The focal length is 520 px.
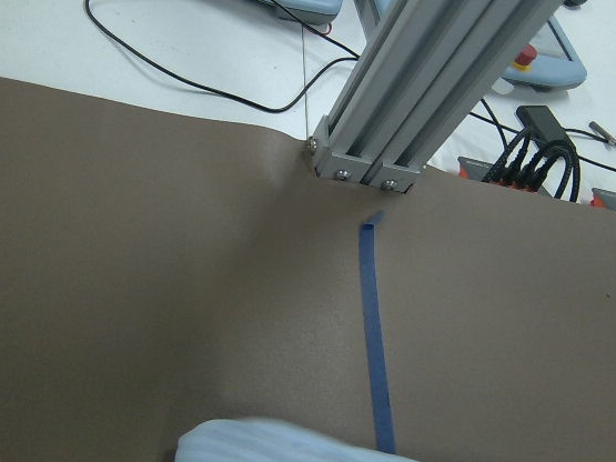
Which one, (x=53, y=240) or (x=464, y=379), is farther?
(x=464, y=379)

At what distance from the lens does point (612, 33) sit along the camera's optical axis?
86.9 cm

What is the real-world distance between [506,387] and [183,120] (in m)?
0.24

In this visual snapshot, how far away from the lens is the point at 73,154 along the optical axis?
10.85 inches

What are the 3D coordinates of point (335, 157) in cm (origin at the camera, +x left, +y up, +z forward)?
(-1.6, 4.4, 30.6)

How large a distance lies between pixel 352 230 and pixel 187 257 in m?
0.10

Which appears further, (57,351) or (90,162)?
(90,162)

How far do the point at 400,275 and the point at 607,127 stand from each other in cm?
54.6

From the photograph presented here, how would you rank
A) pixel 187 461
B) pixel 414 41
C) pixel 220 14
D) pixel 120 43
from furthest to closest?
1. pixel 220 14
2. pixel 120 43
3. pixel 414 41
4. pixel 187 461

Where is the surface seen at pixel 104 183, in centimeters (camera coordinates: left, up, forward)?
(10.9, 2.5, 27.3)

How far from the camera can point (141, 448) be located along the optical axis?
0.699ft

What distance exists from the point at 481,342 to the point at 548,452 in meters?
0.06

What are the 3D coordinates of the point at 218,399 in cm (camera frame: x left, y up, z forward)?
(4.1, -7.6, 23.4)

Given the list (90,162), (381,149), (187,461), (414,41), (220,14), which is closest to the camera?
(187,461)

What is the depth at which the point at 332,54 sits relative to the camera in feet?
1.90

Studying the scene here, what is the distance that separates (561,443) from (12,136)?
1.106ft

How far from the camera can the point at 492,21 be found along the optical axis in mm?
238

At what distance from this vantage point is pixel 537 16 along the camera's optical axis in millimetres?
236

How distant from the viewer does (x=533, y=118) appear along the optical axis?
2.061 feet

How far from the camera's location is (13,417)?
8.00 inches

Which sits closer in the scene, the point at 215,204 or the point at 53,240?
the point at 53,240

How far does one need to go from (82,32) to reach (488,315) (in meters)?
0.42

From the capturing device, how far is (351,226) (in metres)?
0.32
